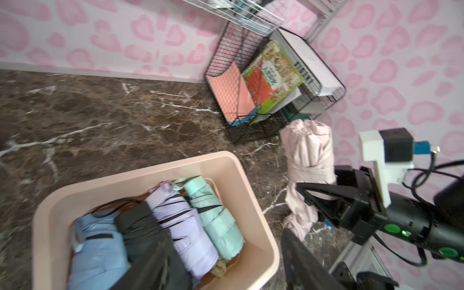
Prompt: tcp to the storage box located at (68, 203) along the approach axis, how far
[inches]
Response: 3.5 inches

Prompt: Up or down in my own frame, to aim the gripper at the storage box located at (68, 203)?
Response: down

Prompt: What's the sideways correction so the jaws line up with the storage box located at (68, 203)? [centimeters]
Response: 20.1 centimeters left

